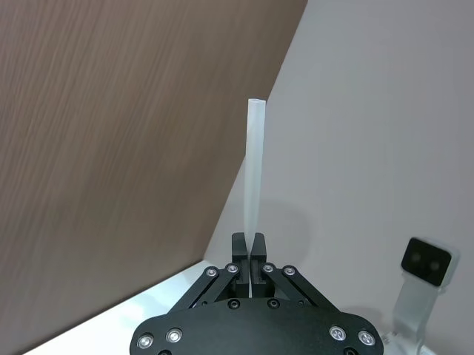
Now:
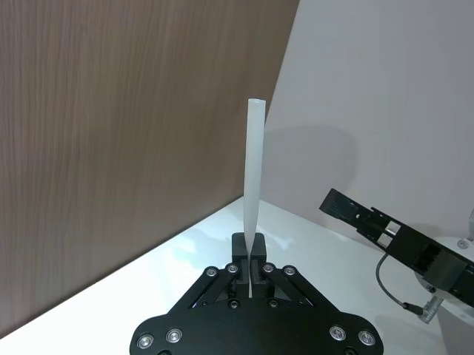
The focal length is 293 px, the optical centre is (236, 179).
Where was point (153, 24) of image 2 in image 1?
[138, 109]
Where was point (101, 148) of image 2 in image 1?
[68, 212]
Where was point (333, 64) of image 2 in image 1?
[294, 151]
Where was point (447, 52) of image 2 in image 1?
[386, 156]
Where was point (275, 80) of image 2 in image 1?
[243, 157]
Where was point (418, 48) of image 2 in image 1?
[364, 149]
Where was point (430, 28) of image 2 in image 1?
[373, 135]
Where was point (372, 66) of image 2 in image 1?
[326, 157]
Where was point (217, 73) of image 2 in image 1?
[189, 150]
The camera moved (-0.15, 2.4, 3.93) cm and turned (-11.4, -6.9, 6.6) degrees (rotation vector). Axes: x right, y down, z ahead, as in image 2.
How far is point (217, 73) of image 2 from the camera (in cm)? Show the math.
In image 1: (189, 150)
Lens distortion: small
Corrected for the turn = (189, 150) rotated by (11.4, 6.9, -6.6) degrees = (217, 94)
Parallax in y = 94 - 73 = 21 px
Pixels from centre = 94 - 179 = -85 px
Depth = (focal length · move down - pixels from centre · move ahead) / parallax = (293 · 2.4 - (-85) · 3.93) / 21 = (703.2 - (-334.05)) / 21 = 1037.25 / 21 = 49.4 cm
